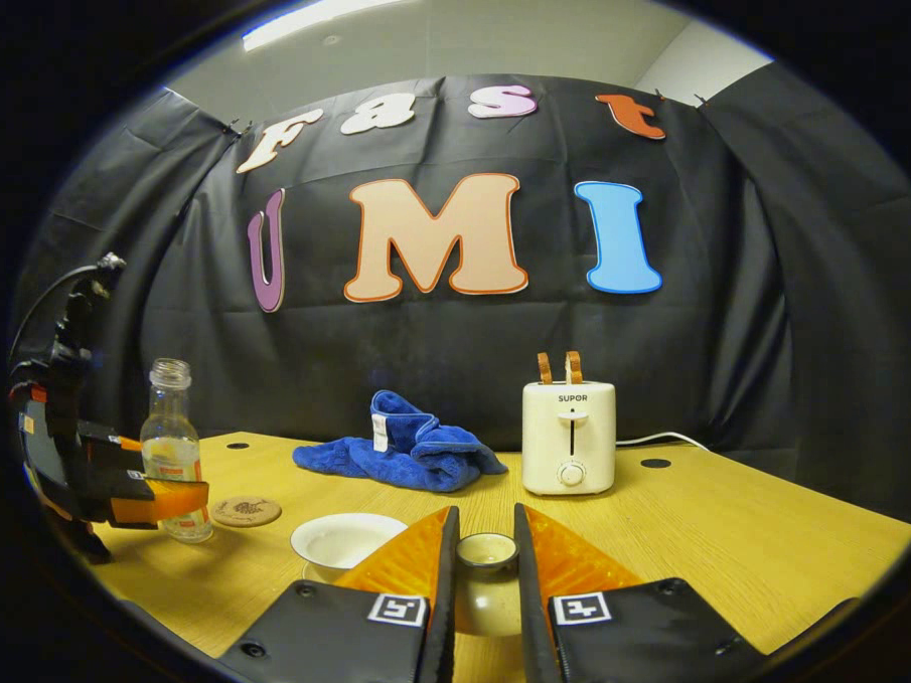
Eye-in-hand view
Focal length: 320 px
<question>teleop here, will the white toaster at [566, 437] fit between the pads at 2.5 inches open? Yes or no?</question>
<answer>no</answer>
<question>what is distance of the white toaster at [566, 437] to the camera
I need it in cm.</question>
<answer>~38.8 centimeters</answer>
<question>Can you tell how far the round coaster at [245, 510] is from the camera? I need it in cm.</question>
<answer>~27.2 centimeters</answer>
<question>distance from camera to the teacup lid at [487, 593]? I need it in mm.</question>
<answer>~89 millimeters</answer>
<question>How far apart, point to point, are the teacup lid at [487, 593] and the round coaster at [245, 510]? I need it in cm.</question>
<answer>~35.7 centimeters</answer>
